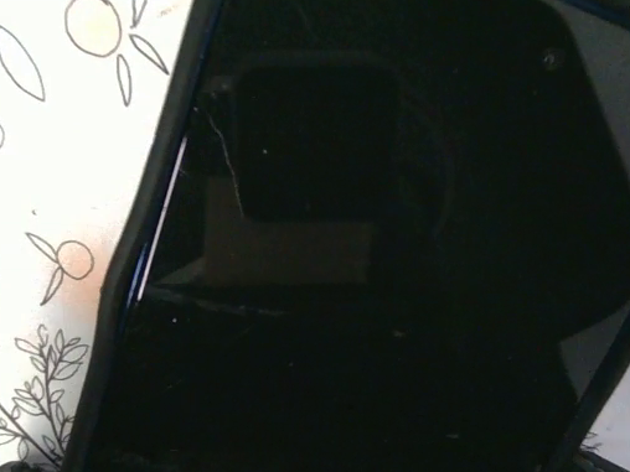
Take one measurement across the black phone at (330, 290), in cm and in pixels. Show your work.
Real span ≈ 8.6 cm
Edges: (120, 241), (628, 361)
Span in the image = √((628 - 120)² + (361 - 241)²) = 522 px
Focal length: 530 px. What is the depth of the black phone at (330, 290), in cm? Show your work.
Distance from the camera = focal length × real span / span in the image = 530 × 8.6 / 522 = 8.7 cm
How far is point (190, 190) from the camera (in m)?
0.080
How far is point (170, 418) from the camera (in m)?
0.090
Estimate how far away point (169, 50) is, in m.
0.077
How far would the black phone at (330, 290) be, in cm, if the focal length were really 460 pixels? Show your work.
Distance from the camera = focal length × real span / span in the image = 460 × 8.6 / 522 = 7.6 cm
